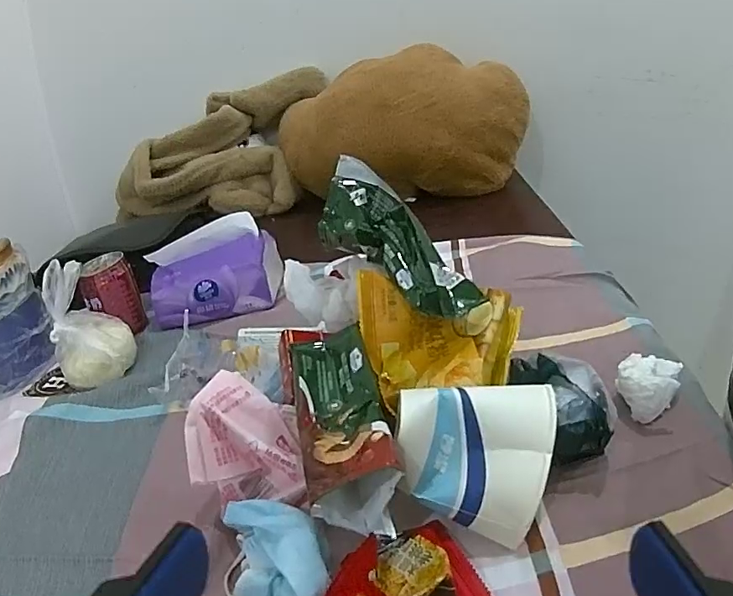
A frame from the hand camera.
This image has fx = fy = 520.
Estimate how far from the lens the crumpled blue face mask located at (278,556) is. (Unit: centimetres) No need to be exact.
21 cm

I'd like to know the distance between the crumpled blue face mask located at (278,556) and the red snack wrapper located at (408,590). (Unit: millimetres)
63 mm

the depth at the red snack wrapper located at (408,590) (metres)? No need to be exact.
0.21 m

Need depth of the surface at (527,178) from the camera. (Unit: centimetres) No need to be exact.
97 cm

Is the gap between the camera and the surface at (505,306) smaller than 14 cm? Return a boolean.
false

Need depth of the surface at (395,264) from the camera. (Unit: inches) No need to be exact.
13 in

